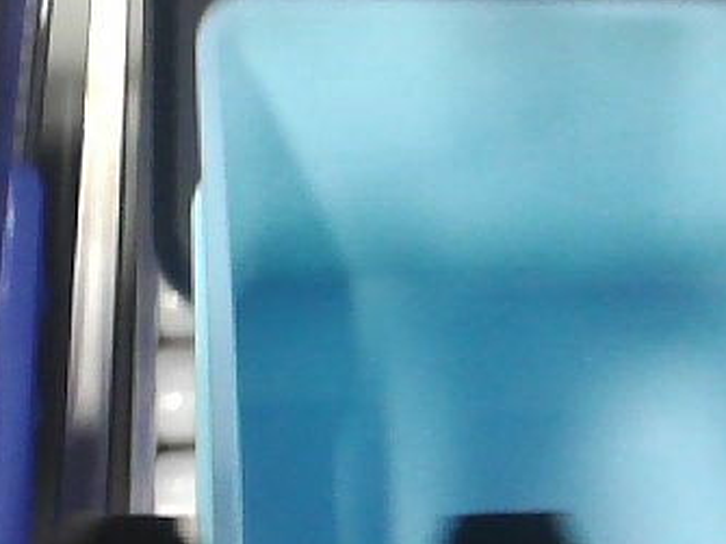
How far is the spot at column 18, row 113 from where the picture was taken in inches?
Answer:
Around 13.7in
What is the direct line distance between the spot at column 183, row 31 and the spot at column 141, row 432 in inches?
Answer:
Around 6.2in
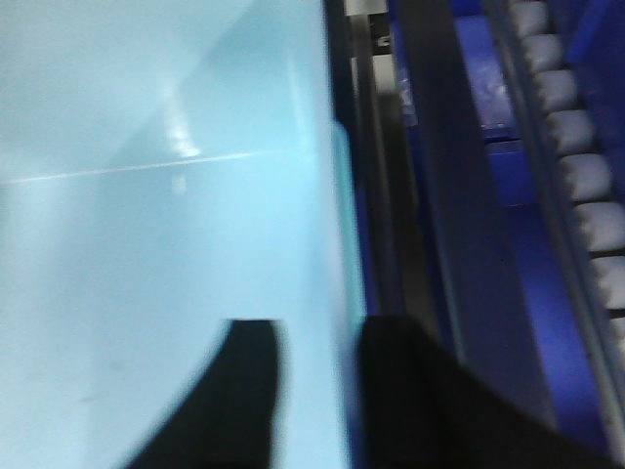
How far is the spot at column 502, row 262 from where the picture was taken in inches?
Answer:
Around 10.0in
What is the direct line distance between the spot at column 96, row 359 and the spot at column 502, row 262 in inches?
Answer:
Around 8.0in
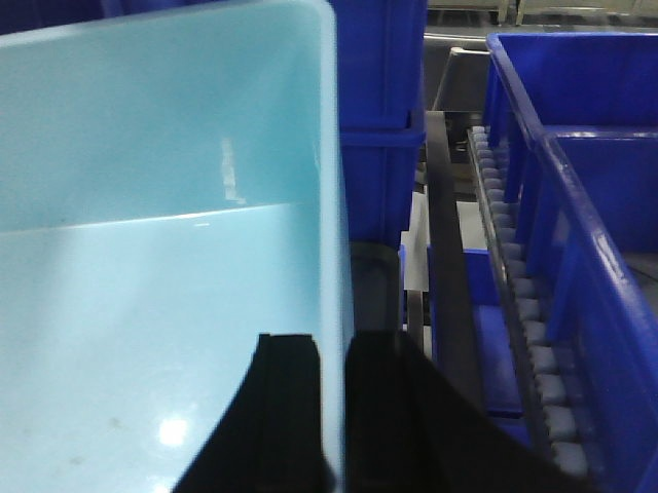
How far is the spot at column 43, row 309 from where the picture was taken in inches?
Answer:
Around 9.1in
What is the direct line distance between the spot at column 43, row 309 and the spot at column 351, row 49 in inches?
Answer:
Around 15.2in
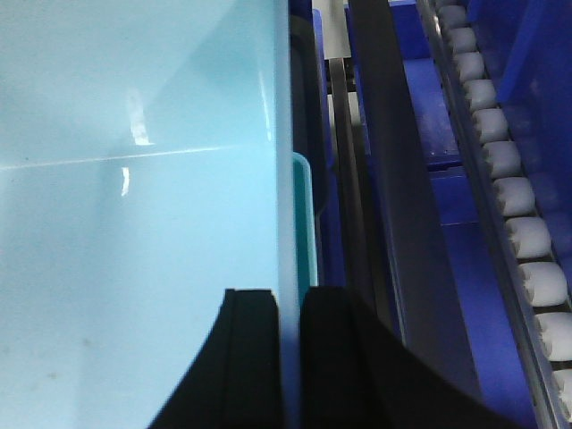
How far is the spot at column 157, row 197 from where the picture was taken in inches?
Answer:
Around 8.7in
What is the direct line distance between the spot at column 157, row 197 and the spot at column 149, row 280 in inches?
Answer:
Around 1.7in
